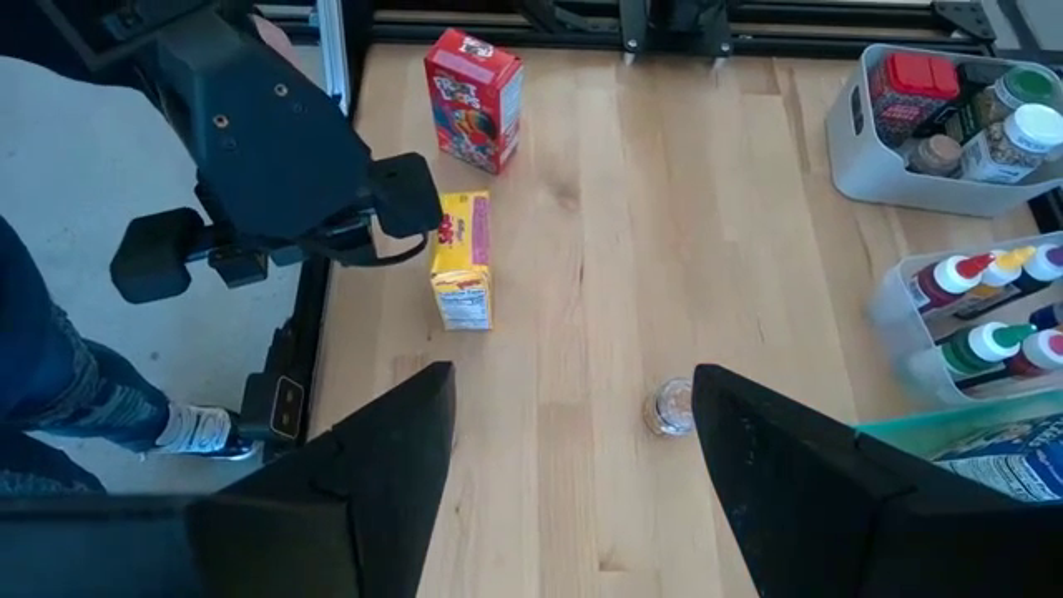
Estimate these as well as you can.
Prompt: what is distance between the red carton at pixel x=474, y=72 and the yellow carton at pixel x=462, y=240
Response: 15.9 cm

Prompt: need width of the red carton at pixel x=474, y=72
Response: 8.0 cm

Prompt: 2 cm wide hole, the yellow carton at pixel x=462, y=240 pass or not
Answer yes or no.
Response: no

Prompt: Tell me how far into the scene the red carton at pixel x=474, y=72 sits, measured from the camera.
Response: 44.4 cm

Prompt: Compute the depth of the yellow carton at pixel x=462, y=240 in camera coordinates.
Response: 37.9 cm

